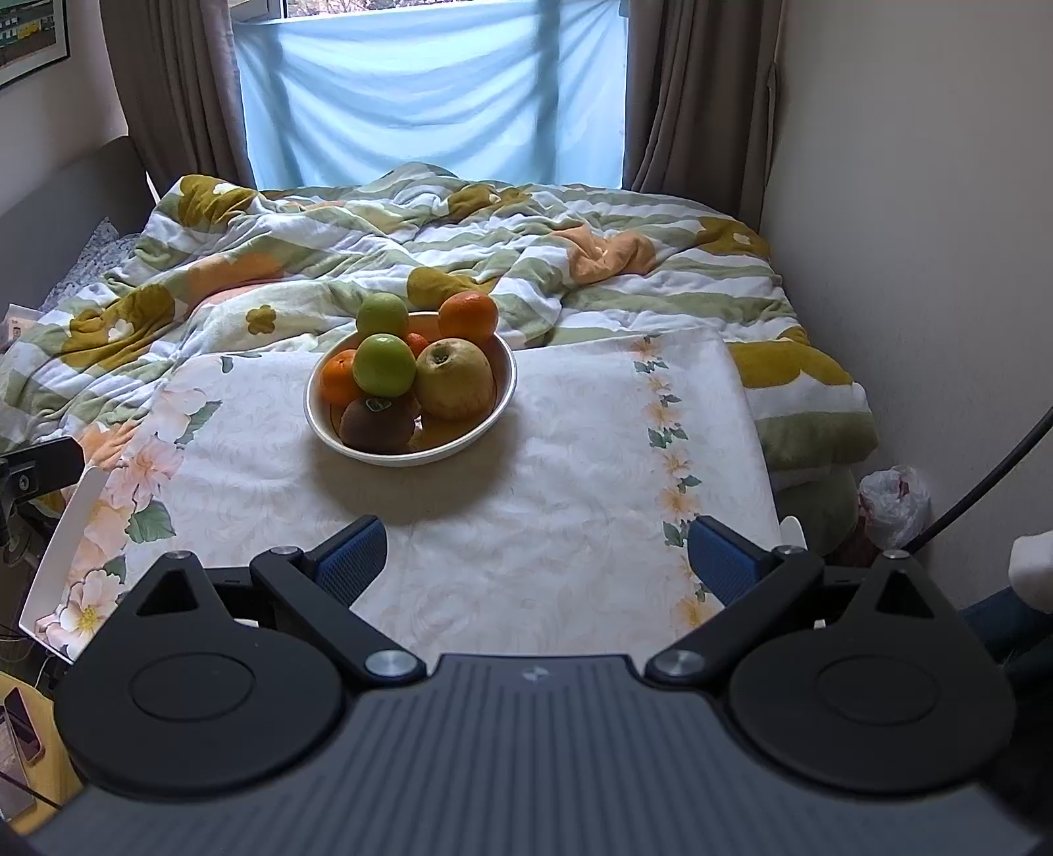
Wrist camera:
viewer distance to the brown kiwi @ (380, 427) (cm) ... 38.0
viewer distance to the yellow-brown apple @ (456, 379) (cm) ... 39.9
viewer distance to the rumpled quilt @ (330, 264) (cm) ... 96.0
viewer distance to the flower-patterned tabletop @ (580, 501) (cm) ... 37.9
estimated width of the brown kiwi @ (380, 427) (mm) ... 45
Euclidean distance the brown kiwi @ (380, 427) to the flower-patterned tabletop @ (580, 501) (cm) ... 16.9
